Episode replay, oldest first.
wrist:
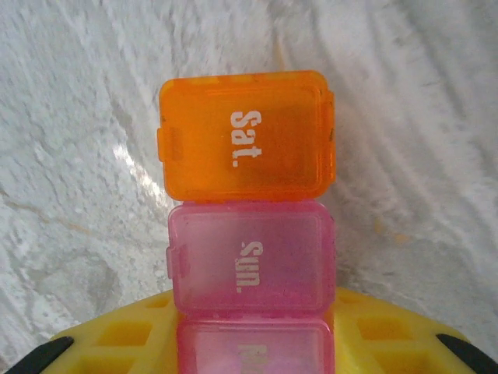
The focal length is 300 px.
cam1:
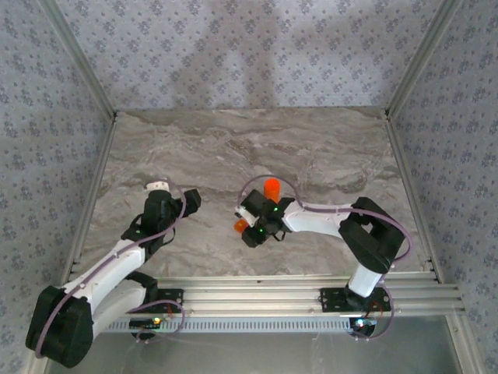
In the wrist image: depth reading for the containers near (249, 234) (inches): 2.8
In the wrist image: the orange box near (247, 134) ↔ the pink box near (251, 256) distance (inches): 1.1
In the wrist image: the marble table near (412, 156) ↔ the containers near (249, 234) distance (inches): 2.2
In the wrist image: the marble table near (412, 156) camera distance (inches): 3.5
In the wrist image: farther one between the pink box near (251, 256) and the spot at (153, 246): spot at (153, 246)
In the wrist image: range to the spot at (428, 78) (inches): 3.4
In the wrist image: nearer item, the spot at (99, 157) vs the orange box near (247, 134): orange box near (247, 134)
